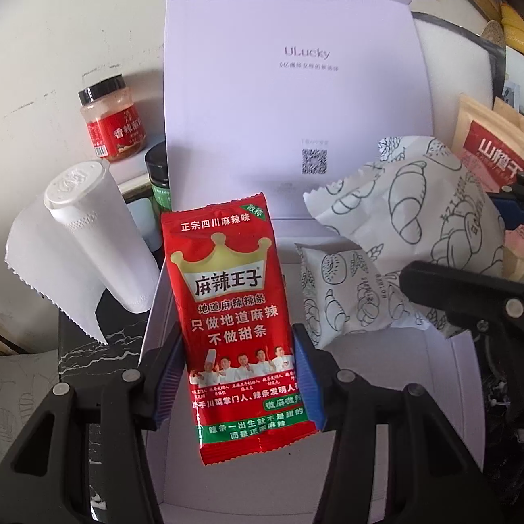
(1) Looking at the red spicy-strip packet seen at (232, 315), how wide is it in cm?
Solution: 4.9 cm
